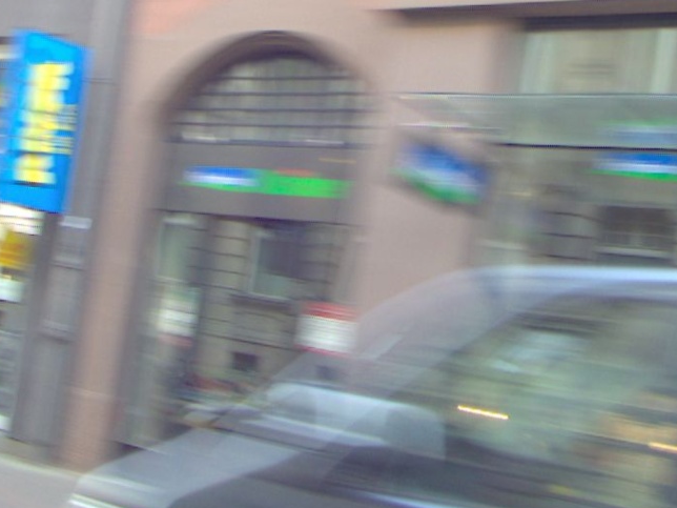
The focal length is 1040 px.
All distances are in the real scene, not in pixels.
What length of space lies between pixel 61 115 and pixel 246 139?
6.35 ft

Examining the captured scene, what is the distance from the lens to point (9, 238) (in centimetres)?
1065

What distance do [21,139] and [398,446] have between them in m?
8.13

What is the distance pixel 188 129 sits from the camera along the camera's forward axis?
10409 mm

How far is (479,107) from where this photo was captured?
7.85 metres

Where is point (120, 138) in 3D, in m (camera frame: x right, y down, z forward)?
(-2.11, -1.07, 10.23)

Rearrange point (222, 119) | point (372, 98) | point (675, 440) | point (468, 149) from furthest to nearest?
point (222, 119), point (372, 98), point (468, 149), point (675, 440)

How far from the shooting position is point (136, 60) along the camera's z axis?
33.7ft

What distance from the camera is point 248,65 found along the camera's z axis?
982 centimetres

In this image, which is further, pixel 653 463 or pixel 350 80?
pixel 350 80

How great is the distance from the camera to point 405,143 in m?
8.17

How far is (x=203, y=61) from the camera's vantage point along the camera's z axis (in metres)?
9.89

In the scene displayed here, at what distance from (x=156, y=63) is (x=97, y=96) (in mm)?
697

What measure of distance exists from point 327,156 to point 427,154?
233cm

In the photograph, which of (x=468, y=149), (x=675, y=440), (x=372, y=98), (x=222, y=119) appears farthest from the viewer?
(x=222, y=119)

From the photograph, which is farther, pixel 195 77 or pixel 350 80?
pixel 195 77

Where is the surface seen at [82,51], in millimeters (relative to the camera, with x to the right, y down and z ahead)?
(-2518, -1913, 10446)

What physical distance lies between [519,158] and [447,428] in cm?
571

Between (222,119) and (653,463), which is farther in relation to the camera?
(222,119)

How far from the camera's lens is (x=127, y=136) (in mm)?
10205

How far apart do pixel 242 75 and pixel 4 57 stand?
3254 mm

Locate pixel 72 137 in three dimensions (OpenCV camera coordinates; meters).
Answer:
(-2.61, -1.09, 10.37)

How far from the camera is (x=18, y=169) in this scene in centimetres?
999
